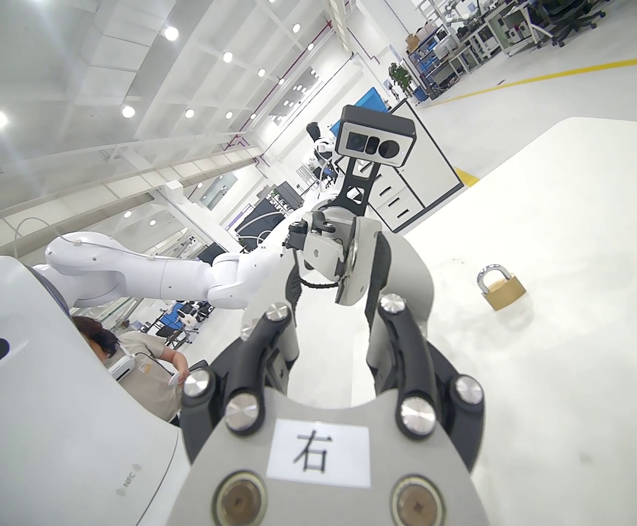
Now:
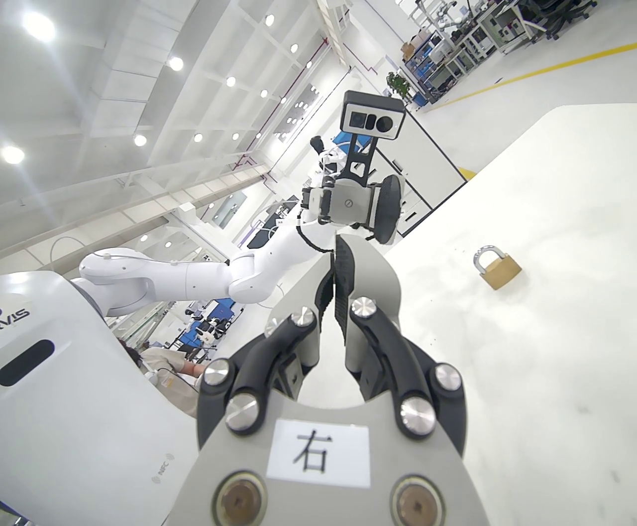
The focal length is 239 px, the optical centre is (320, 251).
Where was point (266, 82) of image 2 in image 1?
[265, 61]
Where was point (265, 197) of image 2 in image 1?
[257, 181]
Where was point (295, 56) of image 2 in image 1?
[296, 36]
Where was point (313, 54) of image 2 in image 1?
[316, 36]
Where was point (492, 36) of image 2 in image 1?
[498, 36]
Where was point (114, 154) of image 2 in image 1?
[99, 125]
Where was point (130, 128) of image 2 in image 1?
[118, 98]
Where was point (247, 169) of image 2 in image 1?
[239, 150]
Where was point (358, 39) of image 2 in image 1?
[362, 25]
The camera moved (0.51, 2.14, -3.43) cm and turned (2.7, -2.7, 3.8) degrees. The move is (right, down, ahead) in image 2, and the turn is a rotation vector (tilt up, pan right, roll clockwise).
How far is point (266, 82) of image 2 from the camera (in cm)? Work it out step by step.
In image 1: (265, 61)
Lens distortion: too large to triangulate
Estimated depth ~ 549.9 cm
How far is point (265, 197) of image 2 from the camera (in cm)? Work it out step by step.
In image 1: (257, 181)
Lens distortion: small
With the camera's turn undone = (257, 181) rotated by (-2.7, 2.7, -3.8) degrees = (266, 198)
Shift in x = 266 - 265 = 1 px, too small to triangulate
Estimated depth ~ 630.2 cm
